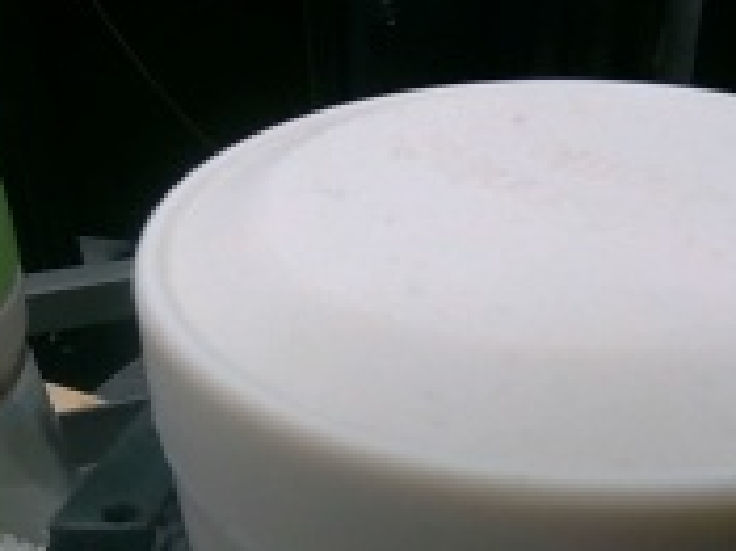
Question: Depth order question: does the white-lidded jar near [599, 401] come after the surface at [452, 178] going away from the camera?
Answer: no

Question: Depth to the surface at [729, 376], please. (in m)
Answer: Roughly 0.048 m from the viewpoint.

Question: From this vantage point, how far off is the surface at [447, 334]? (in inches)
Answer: Roughly 2.1 in from the viewpoint.

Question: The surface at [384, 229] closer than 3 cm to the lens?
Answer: no

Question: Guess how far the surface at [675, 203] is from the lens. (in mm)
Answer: Close to 63 mm.

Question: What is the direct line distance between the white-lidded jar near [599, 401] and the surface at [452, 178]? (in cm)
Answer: That's roughly 2.6 cm.

